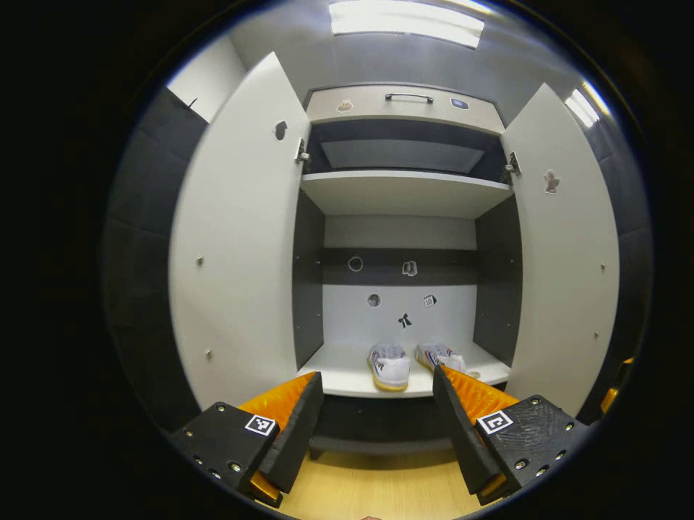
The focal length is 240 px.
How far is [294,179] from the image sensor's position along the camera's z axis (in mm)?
436

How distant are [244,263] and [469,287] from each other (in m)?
0.621

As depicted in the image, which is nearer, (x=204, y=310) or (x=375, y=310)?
(x=204, y=310)

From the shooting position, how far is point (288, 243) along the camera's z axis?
43.4cm

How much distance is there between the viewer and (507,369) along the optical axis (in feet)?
1.262

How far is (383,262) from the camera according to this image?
0.654m

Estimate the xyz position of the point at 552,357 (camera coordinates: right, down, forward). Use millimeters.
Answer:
(344, 193, 239)

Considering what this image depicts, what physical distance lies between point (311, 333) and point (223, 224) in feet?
1.364

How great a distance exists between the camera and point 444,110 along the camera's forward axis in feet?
1.357

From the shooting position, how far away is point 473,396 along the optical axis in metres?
0.089

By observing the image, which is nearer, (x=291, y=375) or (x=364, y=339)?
(x=291, y=375)

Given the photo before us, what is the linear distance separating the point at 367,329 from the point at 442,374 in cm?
53.8

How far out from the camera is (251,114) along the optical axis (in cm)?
24.8

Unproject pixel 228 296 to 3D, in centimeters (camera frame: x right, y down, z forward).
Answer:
(-14.8, 5.0, 25.7)

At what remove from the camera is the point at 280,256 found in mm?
403

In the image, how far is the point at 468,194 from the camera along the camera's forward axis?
0.458 m

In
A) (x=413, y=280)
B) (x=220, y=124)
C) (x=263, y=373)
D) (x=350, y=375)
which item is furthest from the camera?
(x=413, y=280)

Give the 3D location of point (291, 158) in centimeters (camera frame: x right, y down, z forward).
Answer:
(-11.6, -22.8, 41.1)

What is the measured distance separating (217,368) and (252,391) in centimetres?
9.9

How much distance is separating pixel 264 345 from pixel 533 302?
49.5cm

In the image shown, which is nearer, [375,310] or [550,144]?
[550,144]

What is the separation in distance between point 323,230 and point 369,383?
47.7 cm

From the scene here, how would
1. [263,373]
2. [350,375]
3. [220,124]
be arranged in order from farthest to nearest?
[350,375] > [263,373] > [220,124]
